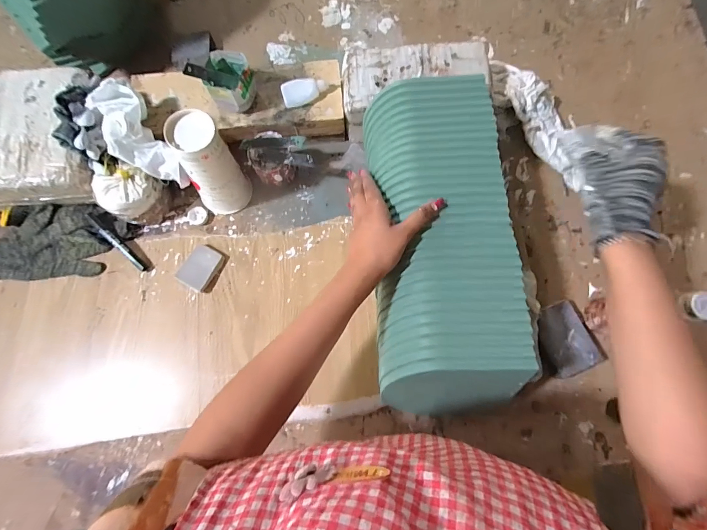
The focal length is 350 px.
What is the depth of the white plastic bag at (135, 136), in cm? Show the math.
Endpoints: (113, 78), (181, 188)
Real size ≈ 17.6 cm
Size in the image = √((181 − 113)² + (188 − 78)²) = 129 px
Depth = focal length × real size / size in the image = 350 × 17.6 / 129 = 47.8 cm
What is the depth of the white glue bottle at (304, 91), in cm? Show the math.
Endpoints: (282, 97), (328, 85)
Real size ≈ 7.3 cm
Size in the image = √((328 − 282)² + (97 − 85)²) = 48 px
Depth = focal length × real size / size in the image = 350 × 7.3 / 48 = 53.2 cm
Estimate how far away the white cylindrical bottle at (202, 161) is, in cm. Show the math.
Endpoints: (177, 111), (238, 212)
Real size ≈ 17.4 cm
Size in the image = √((238 − 177)² + (212 − 111)²) = 118 px
Depth = focal length × real size / size in the image = 350 × 17.4 / 118 = 51.6 cm
